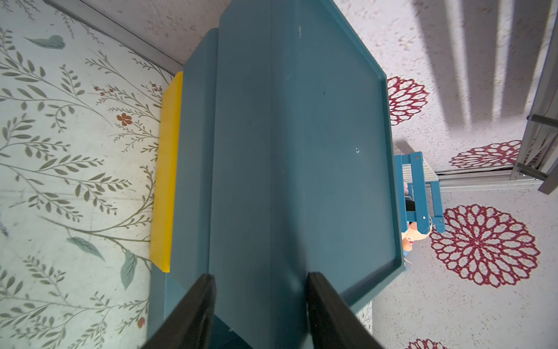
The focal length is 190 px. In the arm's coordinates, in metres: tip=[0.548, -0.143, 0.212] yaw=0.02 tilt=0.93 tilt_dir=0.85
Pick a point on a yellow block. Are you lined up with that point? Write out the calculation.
Yellow block: at (165, 233)
Spot straight below the gripper: (265, 282)
Offset right in the picture ≈ -0.008 m
Offset up in the picture ≈ 0.011 m
Picture right, in the arm's axes = (cos(yaw), sin(yaw)) = (cos(0.02), sin(0.02)) = (1.000, 0.020)
Picture up, in the arm's axes = (-sin(yaw), cos(yaw)) = (-0.020, 1.000)
Move = offset right × picture right + offset up × picture up = -0.008 × (1.000, 0.020) + 0.011 × (-0.020, 1.000) = (-0.008, 0.011) m
New position = tip + move = (0.548, -0.143) + (-0.008, 0.011) = (0.540, -0.132) m
Distance to move = √((-0.008)² + 0.011²) = 0.014 m
Lined up (within 0.02 m)? 0.014 < 0.02, so yes
